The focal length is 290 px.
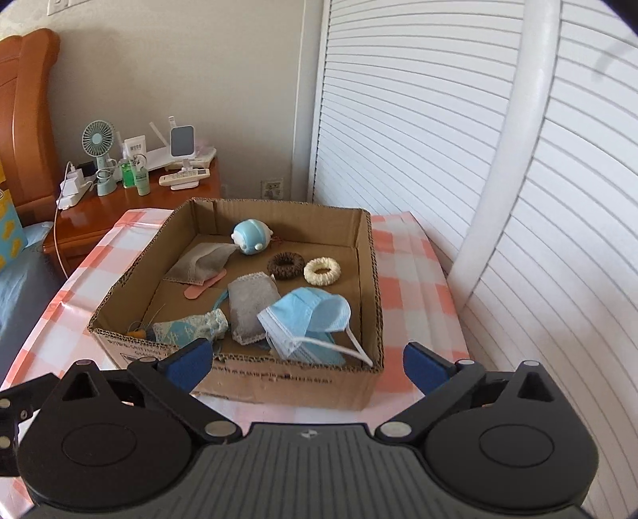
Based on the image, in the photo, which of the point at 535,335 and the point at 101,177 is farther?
the point at 101,177

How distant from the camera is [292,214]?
1.319ft

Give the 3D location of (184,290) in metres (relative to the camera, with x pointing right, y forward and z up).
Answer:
(-0.149, 0.333, -0.018)

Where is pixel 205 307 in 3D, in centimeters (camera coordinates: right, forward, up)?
(-11.6, 31.7, -3.6)

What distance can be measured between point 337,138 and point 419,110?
1.245 ft

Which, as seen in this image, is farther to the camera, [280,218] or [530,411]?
[280,218]

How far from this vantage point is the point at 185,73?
708 mm

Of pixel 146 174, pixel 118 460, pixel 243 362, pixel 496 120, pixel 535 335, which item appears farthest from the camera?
pixel 146 174

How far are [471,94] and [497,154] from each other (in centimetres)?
12.6

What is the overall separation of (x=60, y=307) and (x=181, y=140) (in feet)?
1.708

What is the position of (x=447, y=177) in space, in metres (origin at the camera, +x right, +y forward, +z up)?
(0.222, 0.423, 0.156)

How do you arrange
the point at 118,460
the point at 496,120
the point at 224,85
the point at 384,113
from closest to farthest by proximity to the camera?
the point at 118,460 → the point at 496,120 → the point at 384,113 → the point at 224,85

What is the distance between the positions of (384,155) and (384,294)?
359 millimetres

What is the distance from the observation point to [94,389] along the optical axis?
0.063 m

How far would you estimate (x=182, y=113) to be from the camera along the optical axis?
31.21 inches

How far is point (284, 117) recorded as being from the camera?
91.3cm

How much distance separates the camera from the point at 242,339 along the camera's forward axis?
0.280 m

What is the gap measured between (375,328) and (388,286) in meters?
0.152

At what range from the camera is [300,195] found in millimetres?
1119

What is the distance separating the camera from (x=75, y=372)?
0.218 feet

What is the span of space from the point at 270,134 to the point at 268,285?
2.646 ft

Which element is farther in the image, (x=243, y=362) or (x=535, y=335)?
(x=535, y=335)

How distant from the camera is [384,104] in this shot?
53.7 cm
